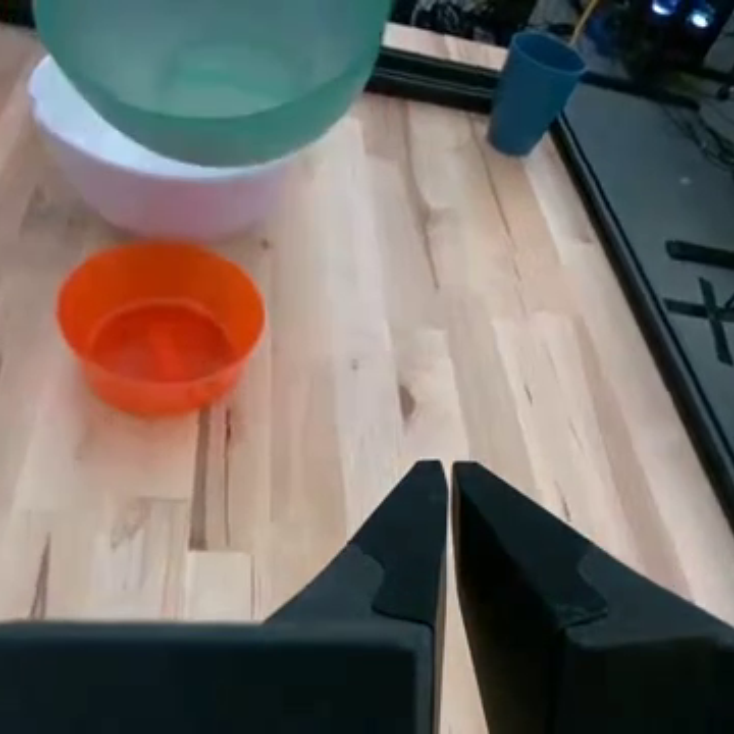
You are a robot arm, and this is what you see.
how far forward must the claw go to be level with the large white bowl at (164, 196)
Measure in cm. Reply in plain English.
Looking down the gripper's axis, the fingertips are behind the large white bowl by 32.6cm.
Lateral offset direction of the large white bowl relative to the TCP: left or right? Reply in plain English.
To bring the tool in line with the large white bowl, nudge it left.
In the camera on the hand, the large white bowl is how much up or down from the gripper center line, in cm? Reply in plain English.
Relative to where the jaws point in the wrist view, the large white bowl is 1.4cm up.
